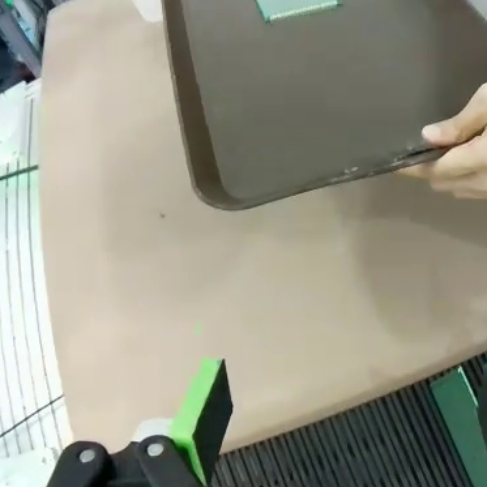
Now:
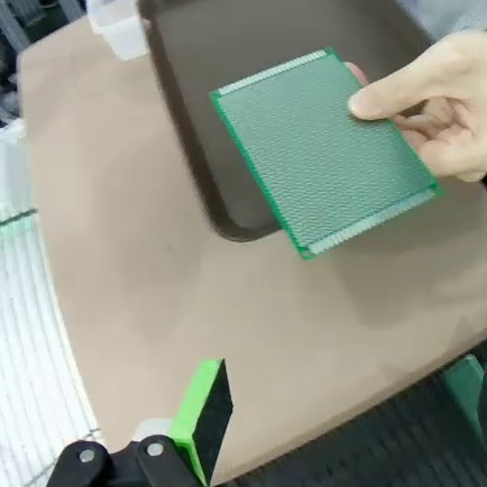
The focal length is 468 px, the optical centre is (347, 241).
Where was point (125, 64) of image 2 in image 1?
[150, 26]
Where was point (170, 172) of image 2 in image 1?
[174, 136]
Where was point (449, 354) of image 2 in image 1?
[442, 363]
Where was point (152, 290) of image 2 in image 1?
[136, 255]
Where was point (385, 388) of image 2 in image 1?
[366, 391]
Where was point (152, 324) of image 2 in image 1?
[131, 290]
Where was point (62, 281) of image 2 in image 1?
[50, 236]
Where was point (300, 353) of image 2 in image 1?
[279, 340]
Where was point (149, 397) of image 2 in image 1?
[117, 366]
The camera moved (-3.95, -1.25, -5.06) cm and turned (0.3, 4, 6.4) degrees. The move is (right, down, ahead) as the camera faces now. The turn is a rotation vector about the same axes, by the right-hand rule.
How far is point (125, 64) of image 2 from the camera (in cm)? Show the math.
Match in image 1: (150, 26)
Lens distortion: too large to triangulate
Estimated depth ≈ 72.7 cm
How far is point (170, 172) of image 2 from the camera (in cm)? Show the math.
Match in image 1: (174, 136)
Lens distortion: too large to triangulate
Estimated depth ≈ 63.3 cm
